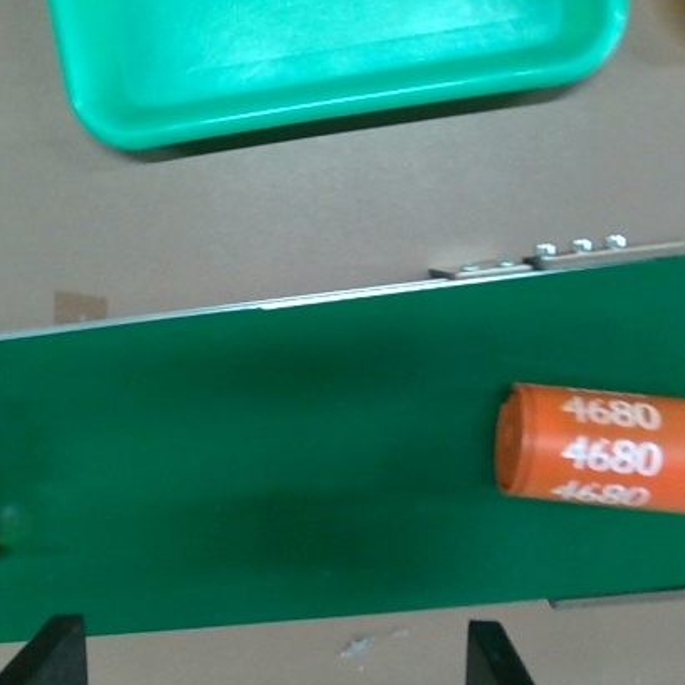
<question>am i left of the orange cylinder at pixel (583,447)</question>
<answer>yes</answer>
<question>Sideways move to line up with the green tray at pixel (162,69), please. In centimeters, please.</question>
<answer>Best guess: 6.7 cm to the left.</answer>
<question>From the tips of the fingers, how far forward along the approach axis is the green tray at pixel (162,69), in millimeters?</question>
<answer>I'd say 178 mm.</answer>
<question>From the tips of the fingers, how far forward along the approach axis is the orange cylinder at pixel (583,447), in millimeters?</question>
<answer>About 92 mm.</answer>
